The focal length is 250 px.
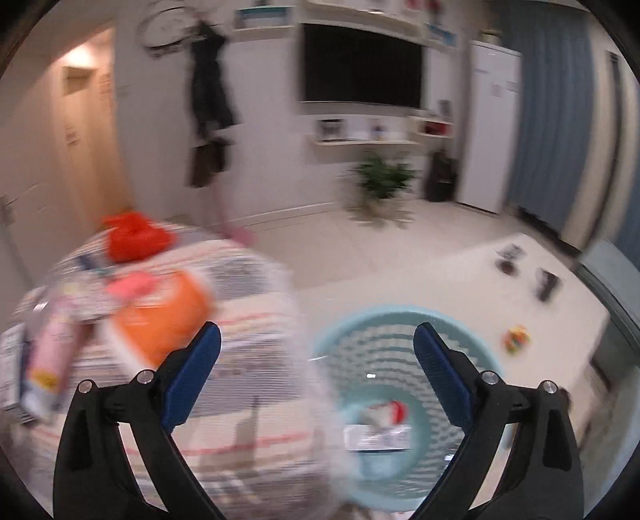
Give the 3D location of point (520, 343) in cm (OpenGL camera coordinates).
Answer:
(52.1, -21.5, -45.3)

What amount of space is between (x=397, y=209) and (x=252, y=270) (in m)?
1.973

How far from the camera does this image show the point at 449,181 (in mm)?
2120

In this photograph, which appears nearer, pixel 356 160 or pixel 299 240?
pixel 299 240

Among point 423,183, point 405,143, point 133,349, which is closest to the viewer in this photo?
point 133,349

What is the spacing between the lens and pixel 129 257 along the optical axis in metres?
0.282

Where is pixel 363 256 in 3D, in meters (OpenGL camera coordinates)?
(0.273, 0.022, -1.527)

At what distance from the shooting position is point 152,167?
1361 millimetres

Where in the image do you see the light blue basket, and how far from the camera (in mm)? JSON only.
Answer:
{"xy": [460, 340], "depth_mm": 285}

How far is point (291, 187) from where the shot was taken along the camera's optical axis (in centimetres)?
182.6

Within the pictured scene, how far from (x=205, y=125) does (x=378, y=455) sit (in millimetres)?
1422

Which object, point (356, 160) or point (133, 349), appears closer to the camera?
point (133, 349)

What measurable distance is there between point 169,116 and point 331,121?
1.156 metres

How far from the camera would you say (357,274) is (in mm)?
1395

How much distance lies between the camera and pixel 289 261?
1.506m

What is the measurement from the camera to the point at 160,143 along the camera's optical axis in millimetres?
1294

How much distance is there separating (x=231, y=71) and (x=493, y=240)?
2.321 meters

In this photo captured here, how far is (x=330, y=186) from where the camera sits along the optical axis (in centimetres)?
192.7
